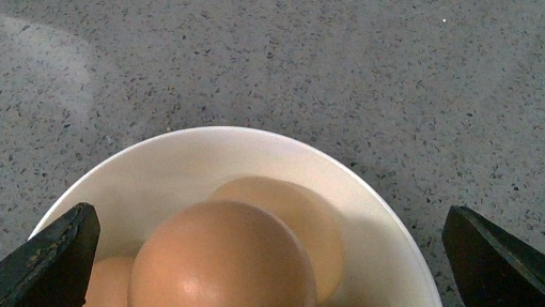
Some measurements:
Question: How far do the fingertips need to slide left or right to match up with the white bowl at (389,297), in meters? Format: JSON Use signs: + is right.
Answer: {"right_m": 0.040}

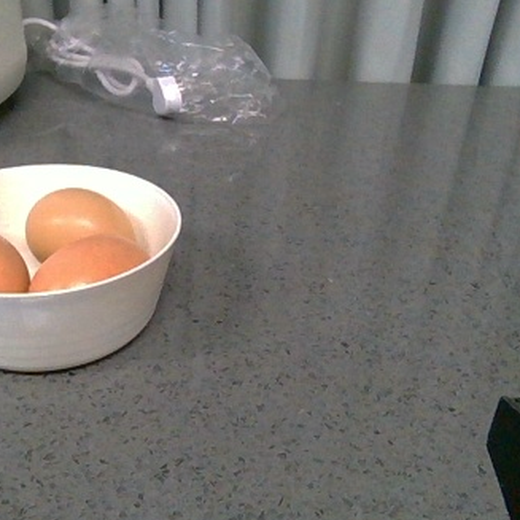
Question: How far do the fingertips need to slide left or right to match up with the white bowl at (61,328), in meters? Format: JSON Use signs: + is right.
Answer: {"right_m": -0.048}

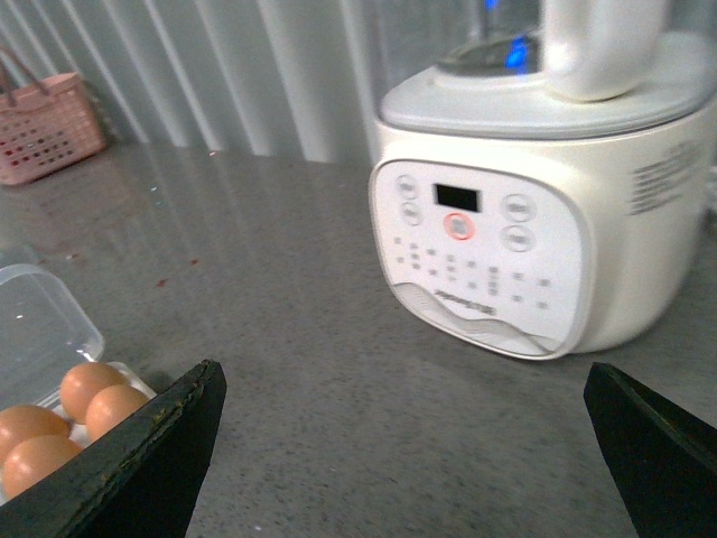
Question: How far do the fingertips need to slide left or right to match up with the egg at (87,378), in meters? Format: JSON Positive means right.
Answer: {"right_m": -0.199}

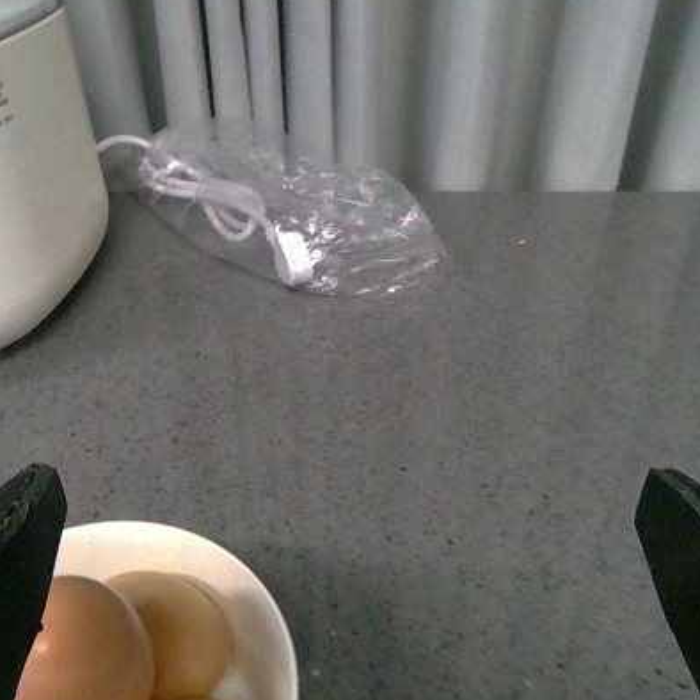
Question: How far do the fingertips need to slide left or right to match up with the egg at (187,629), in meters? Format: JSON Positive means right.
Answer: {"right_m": -0.037}

